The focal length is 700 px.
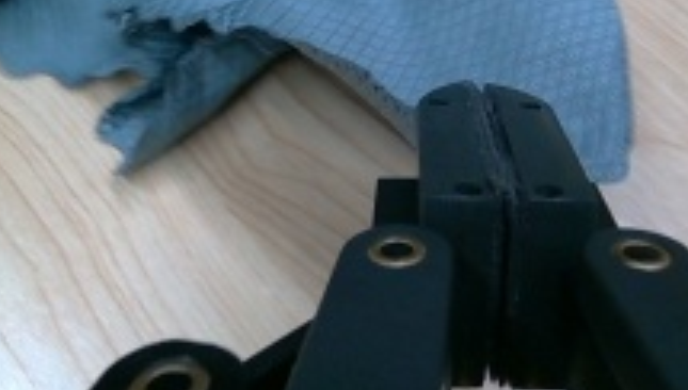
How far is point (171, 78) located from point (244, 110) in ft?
0.06

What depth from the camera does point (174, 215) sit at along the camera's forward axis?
0.509 feet

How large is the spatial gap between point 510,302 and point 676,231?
83 millimetres

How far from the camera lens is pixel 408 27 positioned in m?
0.16

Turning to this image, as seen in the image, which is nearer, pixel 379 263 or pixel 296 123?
pixel 379 263

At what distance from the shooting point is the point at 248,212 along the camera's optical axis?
0.15 m

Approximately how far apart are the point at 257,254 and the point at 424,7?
67mm

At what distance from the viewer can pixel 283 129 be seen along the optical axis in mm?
162

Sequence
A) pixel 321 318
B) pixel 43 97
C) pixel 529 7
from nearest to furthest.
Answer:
pixel 321 318, pixel 529 7, pixel 43 97

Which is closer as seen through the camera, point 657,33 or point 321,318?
point 321,318

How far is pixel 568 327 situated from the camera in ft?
0.27

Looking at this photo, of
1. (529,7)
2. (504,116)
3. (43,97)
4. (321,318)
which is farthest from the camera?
(43,97)

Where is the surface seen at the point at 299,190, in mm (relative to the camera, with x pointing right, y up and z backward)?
(-9, 1, -156)

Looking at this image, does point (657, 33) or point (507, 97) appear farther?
point (657, 33)

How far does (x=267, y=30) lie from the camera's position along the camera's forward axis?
15.1cm

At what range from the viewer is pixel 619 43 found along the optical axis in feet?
0.50

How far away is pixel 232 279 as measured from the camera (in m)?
0.15

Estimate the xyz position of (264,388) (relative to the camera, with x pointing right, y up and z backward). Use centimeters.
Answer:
(-0.7, -1.8, -6.8)

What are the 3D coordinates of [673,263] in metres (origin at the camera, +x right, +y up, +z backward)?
(0.035, -0.007, -0.070)

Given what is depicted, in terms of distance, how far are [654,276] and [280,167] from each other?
0.10 meters

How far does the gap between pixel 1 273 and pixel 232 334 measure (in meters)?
0.05

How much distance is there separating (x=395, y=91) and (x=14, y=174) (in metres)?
0.09

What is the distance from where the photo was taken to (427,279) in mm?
71
